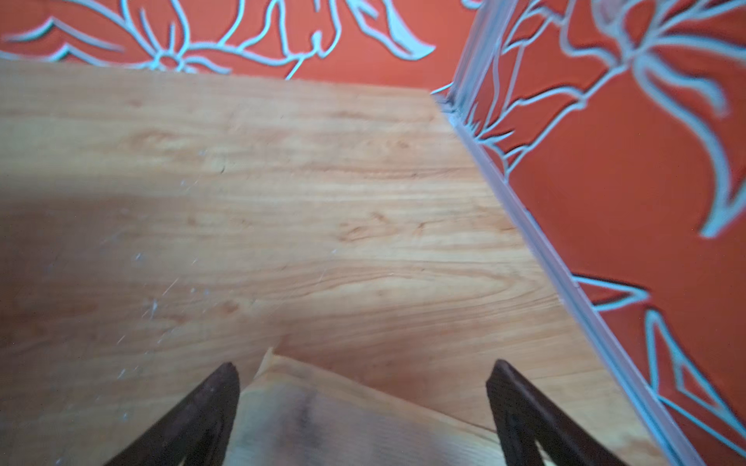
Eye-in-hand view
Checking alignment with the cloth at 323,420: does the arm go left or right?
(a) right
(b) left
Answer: b
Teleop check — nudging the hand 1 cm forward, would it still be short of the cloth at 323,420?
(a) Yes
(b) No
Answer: a
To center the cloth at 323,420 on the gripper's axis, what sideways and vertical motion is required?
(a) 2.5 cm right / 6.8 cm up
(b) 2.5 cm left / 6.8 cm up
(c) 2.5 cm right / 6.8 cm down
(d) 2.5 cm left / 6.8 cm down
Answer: d
